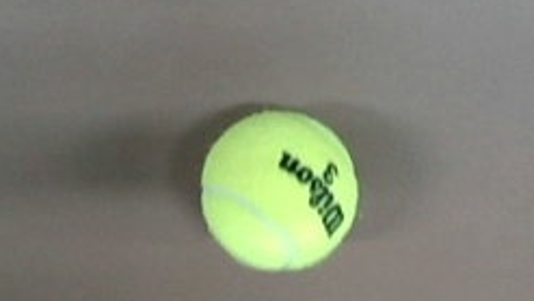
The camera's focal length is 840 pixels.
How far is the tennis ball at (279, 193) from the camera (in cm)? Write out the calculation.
Real size ≈ 6.6 cm
Opposite edges: (279, 111), (279, 269)
Size in pixels = 269 − 111 = 158 px
Distance from the camera = focal length × real size / size in pixels = 840 × 6.6 / 158 = 35.1 cm
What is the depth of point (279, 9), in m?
0.379
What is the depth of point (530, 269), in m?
0.411
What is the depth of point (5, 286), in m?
0.410
